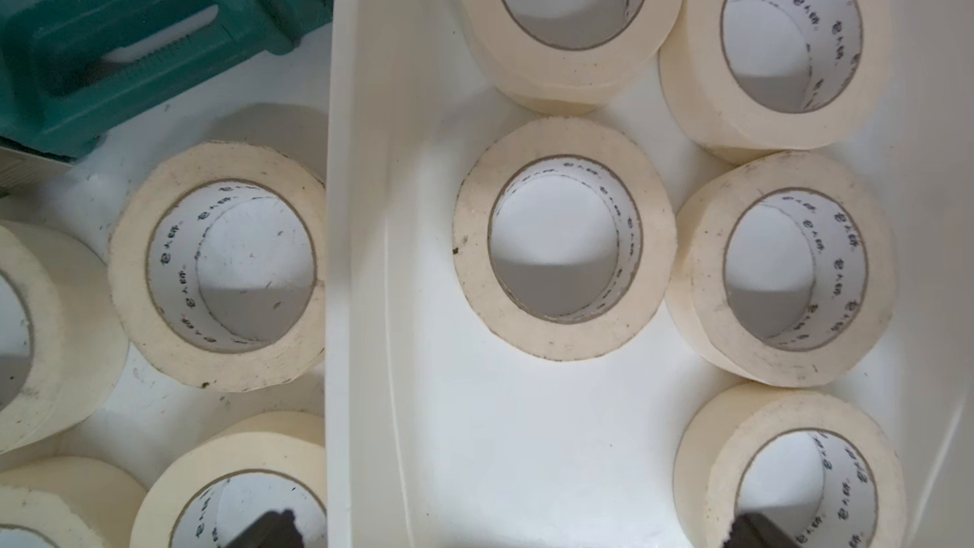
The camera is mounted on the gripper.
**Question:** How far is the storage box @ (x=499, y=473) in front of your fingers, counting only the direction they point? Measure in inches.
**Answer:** Around 4.8 inches

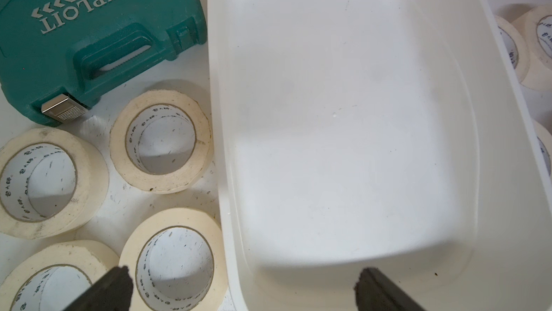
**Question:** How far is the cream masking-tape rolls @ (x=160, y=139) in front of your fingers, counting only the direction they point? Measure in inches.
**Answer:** Around 8.6 inches

